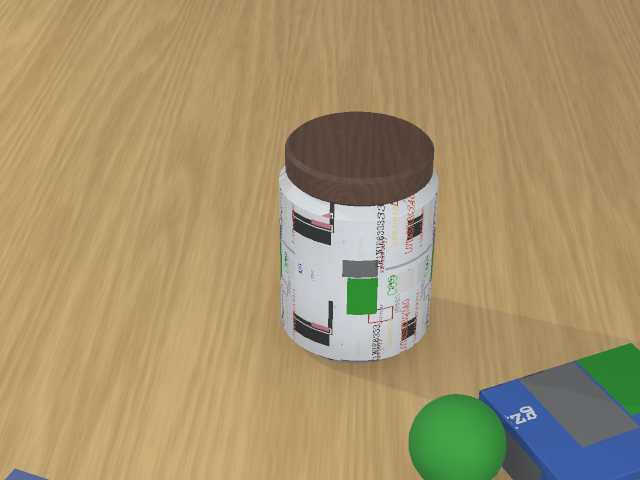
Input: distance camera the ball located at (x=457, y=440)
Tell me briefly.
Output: Around 48.3 cm.
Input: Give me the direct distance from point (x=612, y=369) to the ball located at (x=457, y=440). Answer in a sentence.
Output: I'd say 9.8 cm.
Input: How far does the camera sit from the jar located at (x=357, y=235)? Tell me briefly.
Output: Maybe 53.5 cm.
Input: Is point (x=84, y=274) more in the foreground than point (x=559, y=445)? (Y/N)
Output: N
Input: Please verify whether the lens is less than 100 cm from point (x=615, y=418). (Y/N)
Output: Y
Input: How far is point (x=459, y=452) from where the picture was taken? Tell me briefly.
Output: Estimated at 48.2 cm.
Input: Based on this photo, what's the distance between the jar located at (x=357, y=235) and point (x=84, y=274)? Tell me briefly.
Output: roughly 19.0 cm
